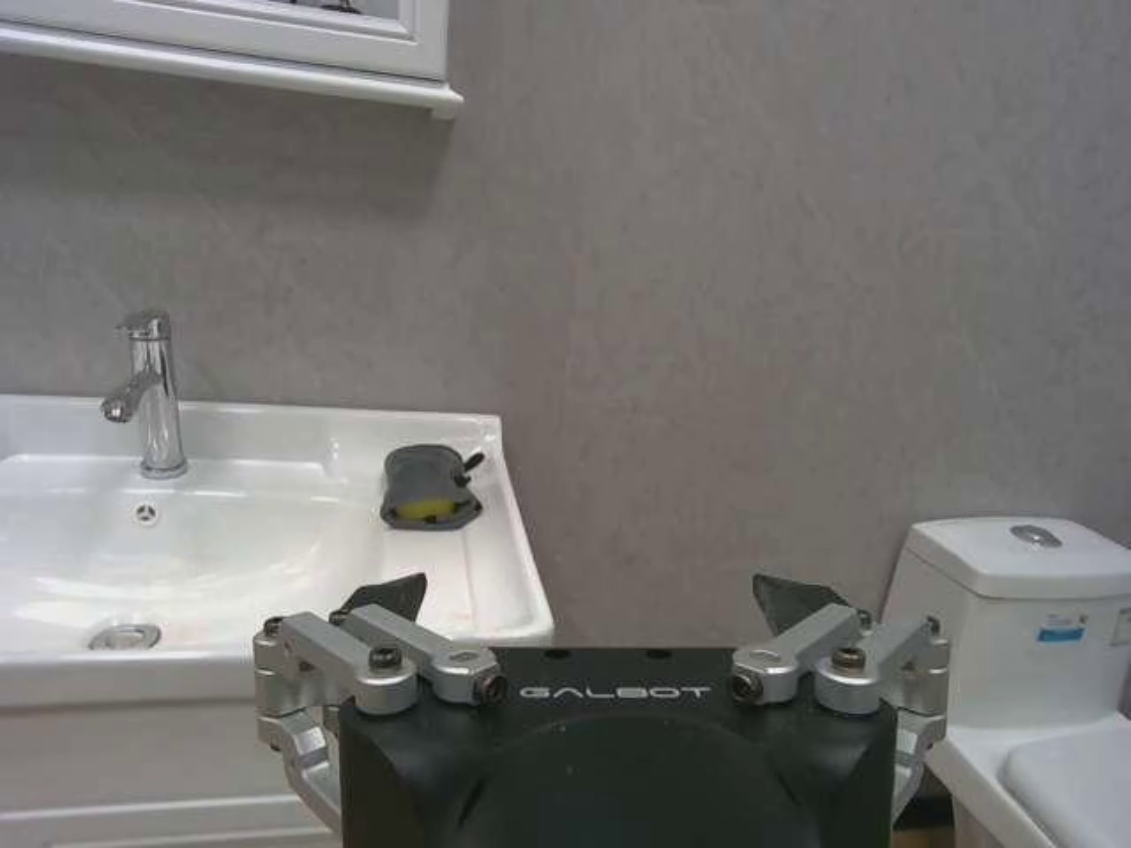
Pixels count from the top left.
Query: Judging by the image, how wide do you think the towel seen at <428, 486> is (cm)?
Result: approximately 9.6 cm
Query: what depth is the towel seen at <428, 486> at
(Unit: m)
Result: approximately 0.742 m
